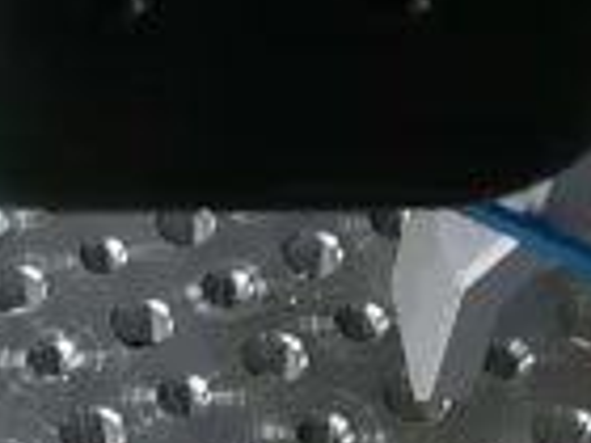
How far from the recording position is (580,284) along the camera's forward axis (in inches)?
7.63

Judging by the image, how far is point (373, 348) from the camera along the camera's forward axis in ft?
0.606

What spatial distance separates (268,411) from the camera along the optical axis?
6.97 inches

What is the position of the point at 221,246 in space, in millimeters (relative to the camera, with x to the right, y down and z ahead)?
(-11, 4, 195)

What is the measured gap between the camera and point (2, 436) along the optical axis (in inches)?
6.76

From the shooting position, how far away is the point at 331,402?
7.03 inches

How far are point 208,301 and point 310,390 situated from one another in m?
0.021

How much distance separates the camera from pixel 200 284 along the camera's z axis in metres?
0.191

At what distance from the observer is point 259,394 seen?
0.586 ft

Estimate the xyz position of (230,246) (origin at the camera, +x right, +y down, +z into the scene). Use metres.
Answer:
(-0.010, 0.004, 0.195)

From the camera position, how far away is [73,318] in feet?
0.609

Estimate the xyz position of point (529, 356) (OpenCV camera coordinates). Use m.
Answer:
(0.032, 0.019, 0.185)

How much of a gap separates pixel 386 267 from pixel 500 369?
0.022 metres

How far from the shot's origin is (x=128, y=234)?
19.6cm
